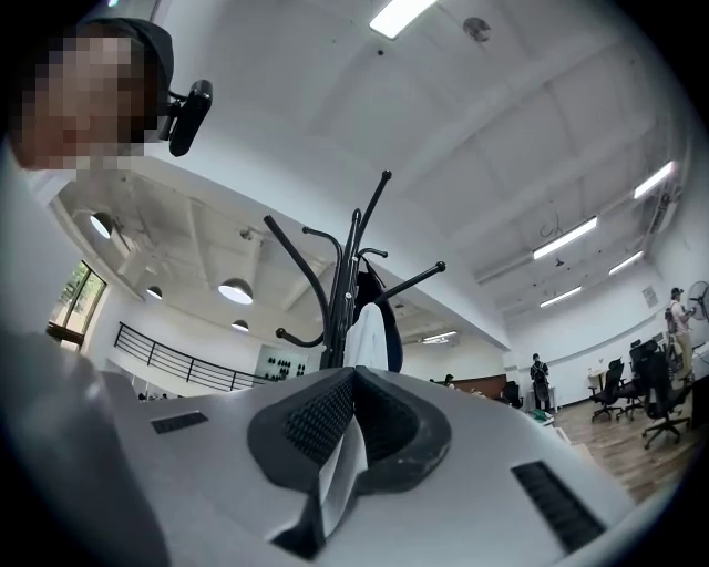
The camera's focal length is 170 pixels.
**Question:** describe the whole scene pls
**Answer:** The gripper's jaws are in the foreground with white material between them, and a black coat stand with a dark item hanging on it rises just beyond. Around it is a large white room with bright strip lights, round hanging lamps and a black railing on the left. Someone with a blurred-out face is close by at the upper left, and other people and black office chairs are over on the right on a wood-look floor.

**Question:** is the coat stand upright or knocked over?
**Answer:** It's upright.

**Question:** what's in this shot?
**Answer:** A fisheye view past a gripper's dark textured jaws, looking up at a black coat stand in a big white-walled room with people and office chairs in the background.

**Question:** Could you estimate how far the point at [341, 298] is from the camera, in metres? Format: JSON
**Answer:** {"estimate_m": 0.30}

